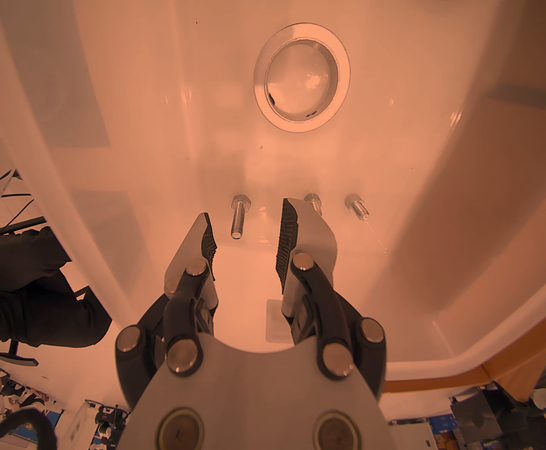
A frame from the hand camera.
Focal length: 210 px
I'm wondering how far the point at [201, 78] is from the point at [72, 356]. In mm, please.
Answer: 3304 mm
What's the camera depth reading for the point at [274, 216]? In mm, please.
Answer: 172 mm
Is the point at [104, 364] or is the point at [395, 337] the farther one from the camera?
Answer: The point at [104, 364]
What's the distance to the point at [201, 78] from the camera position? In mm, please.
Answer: 116 mm
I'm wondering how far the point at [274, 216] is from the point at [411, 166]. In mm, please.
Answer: 107 mm
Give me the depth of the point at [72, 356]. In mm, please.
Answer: 2120 mm
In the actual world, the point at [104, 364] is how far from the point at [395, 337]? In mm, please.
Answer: 3060 mm
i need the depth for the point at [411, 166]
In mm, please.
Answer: 139 mm
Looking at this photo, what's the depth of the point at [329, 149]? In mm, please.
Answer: 136 mm
